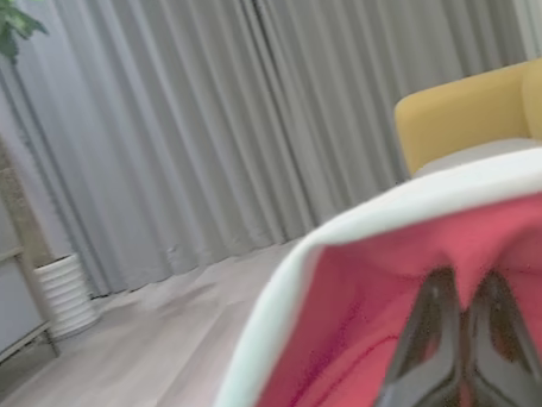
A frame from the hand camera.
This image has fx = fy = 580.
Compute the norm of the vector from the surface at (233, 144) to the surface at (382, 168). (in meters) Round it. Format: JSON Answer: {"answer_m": 0.9}
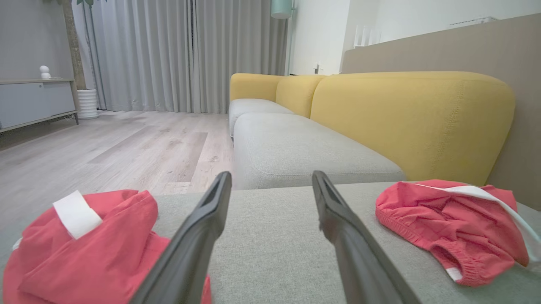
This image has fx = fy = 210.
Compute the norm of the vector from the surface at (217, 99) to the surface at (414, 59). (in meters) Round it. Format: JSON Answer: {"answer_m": 2.9}
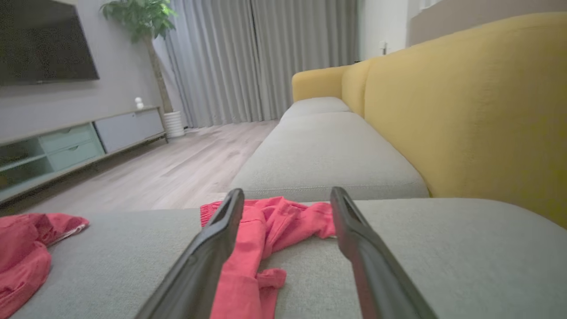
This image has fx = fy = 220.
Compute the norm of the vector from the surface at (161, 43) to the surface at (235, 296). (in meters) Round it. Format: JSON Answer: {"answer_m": 4.2}
